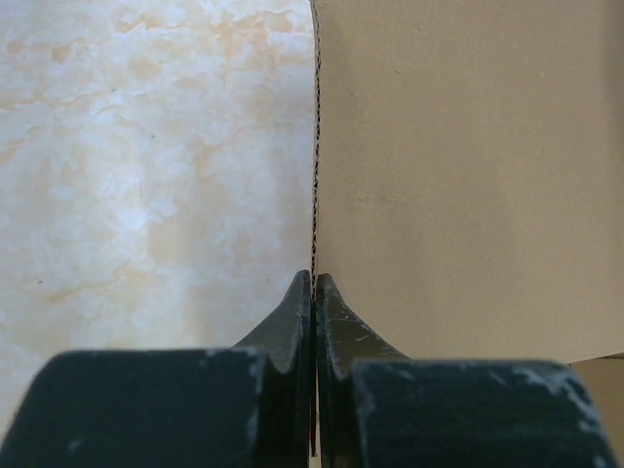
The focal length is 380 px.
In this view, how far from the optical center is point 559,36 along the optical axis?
24.7 cm

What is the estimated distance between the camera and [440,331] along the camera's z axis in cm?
24.0

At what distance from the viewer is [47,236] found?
0.29 metres

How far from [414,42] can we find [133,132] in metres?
0.24

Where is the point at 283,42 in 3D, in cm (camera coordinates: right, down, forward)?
(-3.3, -18.8, 37.1)

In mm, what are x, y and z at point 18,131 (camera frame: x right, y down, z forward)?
(-248, -86, 312)

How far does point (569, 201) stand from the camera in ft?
0.82

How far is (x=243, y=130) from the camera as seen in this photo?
0.34 metres

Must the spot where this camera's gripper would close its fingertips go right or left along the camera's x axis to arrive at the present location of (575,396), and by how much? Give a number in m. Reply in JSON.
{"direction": "right", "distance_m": 0.021}

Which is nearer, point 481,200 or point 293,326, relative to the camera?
point 293,326

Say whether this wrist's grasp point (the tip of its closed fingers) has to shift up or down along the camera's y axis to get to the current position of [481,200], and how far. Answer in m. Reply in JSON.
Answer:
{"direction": "up", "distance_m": 0.040}

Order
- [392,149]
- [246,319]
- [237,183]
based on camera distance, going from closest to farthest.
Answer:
[392,149]
[246,319]
[237,183]

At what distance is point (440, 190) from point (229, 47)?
10.02 inches

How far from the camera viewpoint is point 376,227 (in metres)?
0.24

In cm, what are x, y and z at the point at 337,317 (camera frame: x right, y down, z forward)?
(0.5, 2.2, 10.0)

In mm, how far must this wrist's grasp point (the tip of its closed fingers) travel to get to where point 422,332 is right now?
117

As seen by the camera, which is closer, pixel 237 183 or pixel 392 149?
pixel 392 149

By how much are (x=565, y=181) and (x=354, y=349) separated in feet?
0.78

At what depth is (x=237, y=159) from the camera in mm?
329

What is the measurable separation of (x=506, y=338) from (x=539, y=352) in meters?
0.03

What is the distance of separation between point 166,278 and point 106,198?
3.28 inches

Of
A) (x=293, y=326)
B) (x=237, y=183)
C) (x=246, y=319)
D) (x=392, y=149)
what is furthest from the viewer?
(x=237, y=183)

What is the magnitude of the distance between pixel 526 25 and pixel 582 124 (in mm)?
75

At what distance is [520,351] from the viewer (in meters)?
0.25

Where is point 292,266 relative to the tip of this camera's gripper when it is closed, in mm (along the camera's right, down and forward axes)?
(-21, 7, 160)

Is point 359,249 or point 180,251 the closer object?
point 359,249

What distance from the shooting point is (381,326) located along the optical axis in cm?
23.0
